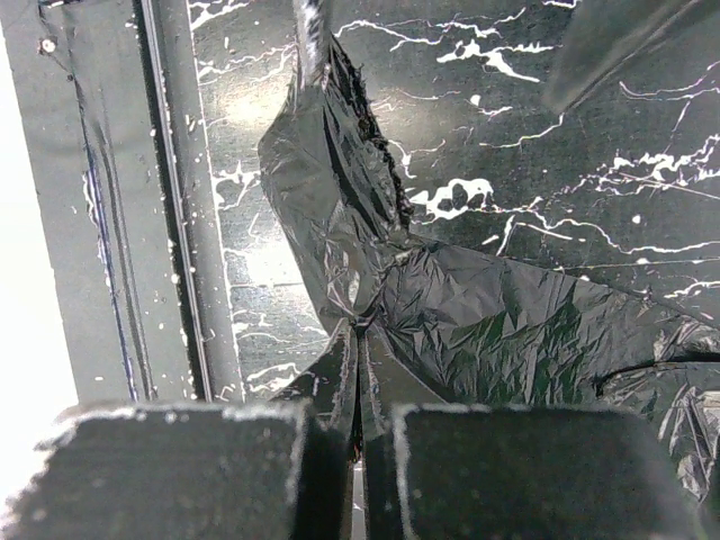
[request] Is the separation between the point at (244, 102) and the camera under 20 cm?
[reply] No.
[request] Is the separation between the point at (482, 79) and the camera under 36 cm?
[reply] Yes.
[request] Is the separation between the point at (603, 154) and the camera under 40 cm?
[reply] Yes.
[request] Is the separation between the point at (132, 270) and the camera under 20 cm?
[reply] No.
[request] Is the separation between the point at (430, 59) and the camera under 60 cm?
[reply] Yes.
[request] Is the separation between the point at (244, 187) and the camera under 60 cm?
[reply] Yes.
